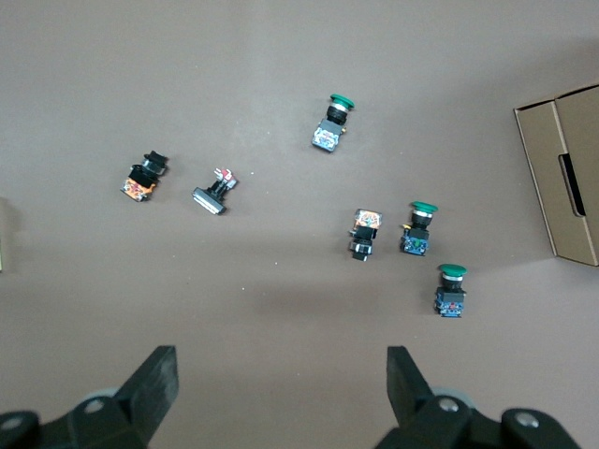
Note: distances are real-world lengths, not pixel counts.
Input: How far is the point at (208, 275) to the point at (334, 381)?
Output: 27.0 cm
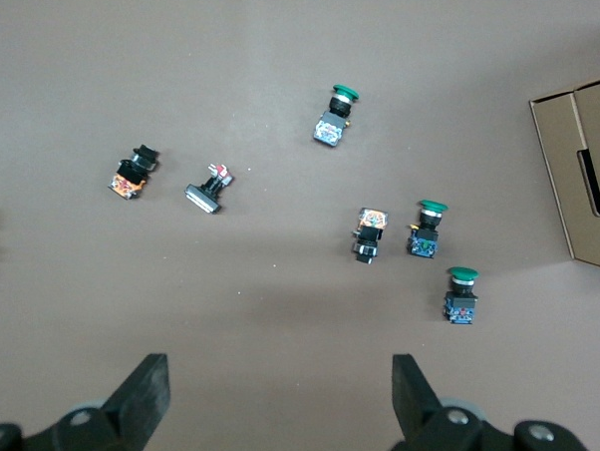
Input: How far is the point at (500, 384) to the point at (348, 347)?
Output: 24.5 cm
